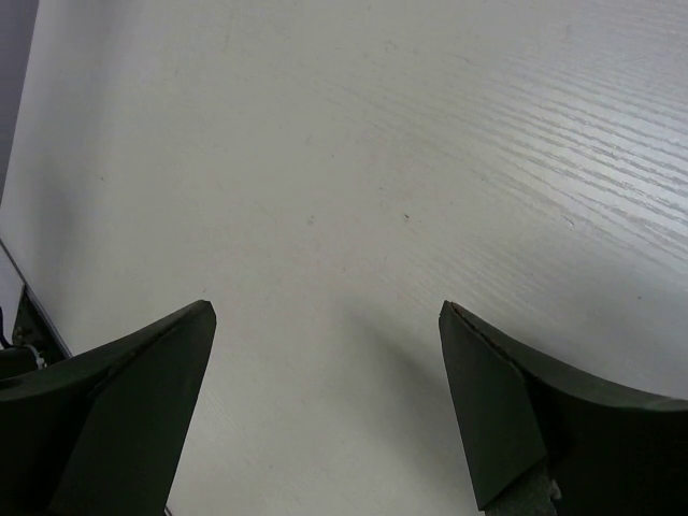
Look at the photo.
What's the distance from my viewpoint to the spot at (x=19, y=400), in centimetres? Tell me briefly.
Maybe 6.1 cm.

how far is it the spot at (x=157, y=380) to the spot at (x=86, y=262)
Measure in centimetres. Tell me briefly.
That's roughly 43.1 cm.

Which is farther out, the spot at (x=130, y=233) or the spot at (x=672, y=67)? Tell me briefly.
the spot at (x=130, y=233)

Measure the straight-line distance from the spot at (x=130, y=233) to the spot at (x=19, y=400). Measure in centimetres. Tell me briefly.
Roughly 38.5 cm.

